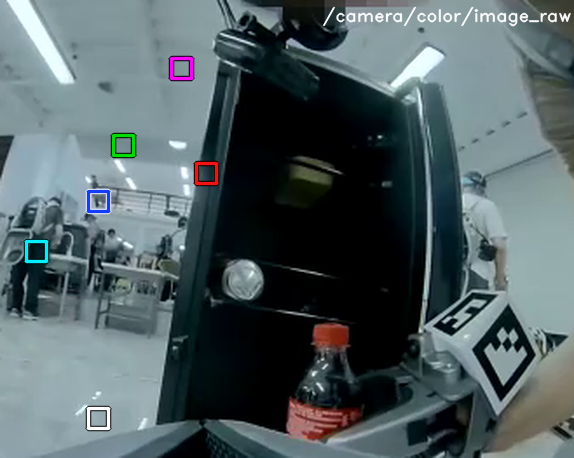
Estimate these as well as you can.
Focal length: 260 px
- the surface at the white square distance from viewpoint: 0.72 meters
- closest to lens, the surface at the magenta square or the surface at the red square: the surface at the red square
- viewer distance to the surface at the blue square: 3.55 meters
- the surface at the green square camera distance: 3.73 meters
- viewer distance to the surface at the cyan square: 2.11 meters
